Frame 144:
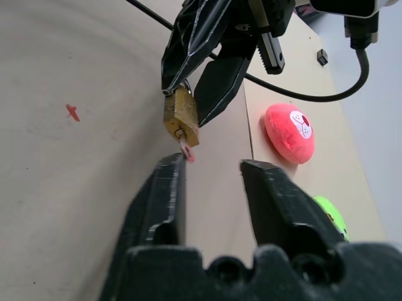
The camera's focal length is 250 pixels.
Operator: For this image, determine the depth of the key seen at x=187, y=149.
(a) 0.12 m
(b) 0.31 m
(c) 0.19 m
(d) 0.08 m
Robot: a
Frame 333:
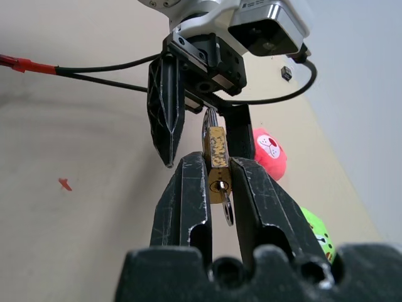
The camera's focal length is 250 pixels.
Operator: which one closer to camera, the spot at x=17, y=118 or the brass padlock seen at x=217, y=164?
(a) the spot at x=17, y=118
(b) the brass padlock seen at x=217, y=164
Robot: b
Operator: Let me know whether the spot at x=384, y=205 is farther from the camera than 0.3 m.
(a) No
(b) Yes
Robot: b
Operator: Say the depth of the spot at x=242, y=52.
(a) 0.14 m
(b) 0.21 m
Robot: b
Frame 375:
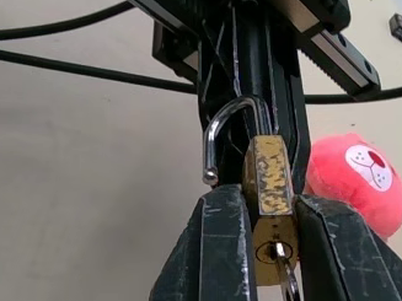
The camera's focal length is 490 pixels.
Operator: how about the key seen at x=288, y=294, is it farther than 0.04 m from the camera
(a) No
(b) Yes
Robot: b
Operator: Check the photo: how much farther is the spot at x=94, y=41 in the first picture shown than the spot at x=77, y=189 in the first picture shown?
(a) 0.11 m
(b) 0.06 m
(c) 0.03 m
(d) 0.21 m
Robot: b
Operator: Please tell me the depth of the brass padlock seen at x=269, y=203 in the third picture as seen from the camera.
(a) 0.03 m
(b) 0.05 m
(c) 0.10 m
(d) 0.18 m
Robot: c
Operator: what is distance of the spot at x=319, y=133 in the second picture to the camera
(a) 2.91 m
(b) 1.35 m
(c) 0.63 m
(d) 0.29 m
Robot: c
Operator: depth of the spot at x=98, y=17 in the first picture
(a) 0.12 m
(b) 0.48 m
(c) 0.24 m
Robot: c
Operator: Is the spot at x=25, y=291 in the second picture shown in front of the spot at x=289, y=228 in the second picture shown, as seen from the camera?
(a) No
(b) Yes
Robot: a
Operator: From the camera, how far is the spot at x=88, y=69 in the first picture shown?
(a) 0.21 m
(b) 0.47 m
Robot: a
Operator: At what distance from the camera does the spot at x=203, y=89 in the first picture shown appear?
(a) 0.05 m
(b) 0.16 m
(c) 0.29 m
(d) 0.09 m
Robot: b
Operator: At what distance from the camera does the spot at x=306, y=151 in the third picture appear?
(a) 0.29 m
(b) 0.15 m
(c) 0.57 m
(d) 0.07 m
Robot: b
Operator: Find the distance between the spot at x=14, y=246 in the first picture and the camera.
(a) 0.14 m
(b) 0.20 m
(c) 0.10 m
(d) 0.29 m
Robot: a
